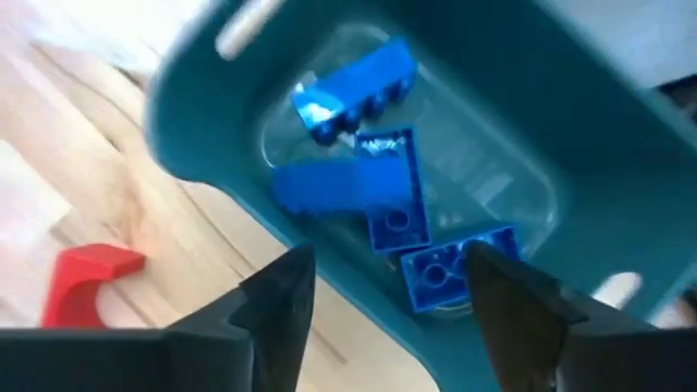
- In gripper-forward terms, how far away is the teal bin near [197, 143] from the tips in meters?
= 0.052
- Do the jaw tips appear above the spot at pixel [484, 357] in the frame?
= yes
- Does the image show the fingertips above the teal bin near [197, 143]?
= no
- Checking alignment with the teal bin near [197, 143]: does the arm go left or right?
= left
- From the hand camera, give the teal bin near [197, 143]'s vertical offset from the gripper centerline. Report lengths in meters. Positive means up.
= 0.025
